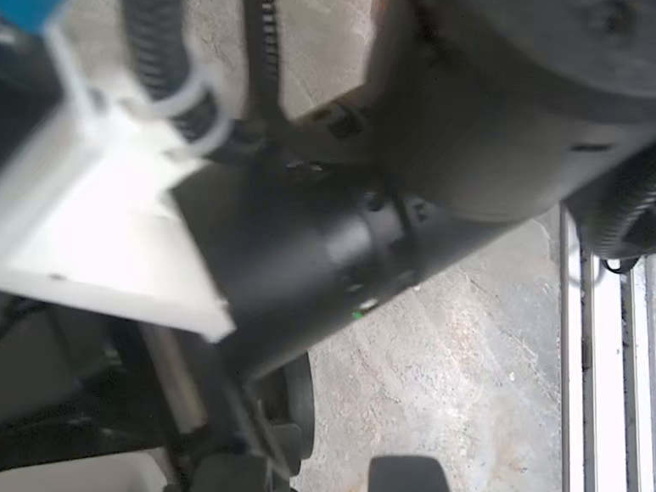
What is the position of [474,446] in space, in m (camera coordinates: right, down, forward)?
(0.091, 0.118, 0.360)

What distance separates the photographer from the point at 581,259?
0.40 meters

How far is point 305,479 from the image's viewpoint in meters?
0.34

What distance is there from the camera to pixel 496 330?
37.8cm

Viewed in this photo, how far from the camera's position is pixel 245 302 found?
12.7cm

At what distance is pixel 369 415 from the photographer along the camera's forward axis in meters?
0.35

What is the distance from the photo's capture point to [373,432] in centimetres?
35.2

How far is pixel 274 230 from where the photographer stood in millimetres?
128

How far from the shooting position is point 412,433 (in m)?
0.35

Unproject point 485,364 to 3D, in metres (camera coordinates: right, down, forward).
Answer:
(0.102, 0.072, 0.372)

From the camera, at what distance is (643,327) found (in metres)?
0.39
